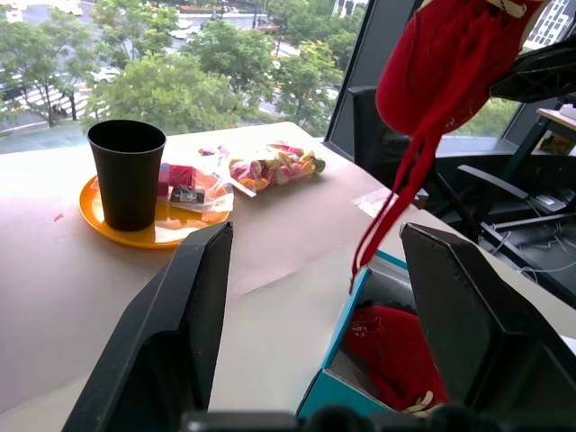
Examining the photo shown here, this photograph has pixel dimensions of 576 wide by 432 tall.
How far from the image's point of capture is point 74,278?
0.419m

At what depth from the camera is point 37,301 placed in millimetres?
382

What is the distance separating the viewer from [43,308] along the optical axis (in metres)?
0.378

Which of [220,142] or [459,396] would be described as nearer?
[459,396]

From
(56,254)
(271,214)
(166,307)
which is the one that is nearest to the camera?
(166,307)

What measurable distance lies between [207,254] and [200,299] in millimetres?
11

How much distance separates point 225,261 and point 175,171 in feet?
1.703

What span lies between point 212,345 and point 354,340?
1.081 feet

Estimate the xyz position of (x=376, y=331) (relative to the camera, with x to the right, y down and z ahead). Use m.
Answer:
(0.091, 0.118, 0.371)

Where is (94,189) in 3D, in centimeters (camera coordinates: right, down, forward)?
(-29.3, -4.3, 53.3)

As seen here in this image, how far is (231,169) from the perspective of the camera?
2.187 ft

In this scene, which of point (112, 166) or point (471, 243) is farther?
point (112, 166)

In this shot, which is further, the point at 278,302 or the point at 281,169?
the point at 281,169

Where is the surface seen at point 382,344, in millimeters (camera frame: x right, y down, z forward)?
(96, 130, 367)

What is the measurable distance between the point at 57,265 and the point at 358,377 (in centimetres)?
37.2

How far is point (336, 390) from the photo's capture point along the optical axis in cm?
27.0

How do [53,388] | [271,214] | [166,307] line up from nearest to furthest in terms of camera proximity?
[166,307] < [53,388] < [271,214]

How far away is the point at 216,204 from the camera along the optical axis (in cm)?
56.9

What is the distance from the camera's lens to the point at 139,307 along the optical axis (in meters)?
0.067

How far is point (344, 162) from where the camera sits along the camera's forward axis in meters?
0.771

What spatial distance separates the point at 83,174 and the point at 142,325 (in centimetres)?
58.6

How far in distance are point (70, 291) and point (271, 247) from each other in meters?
0.269

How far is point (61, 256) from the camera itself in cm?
43.9
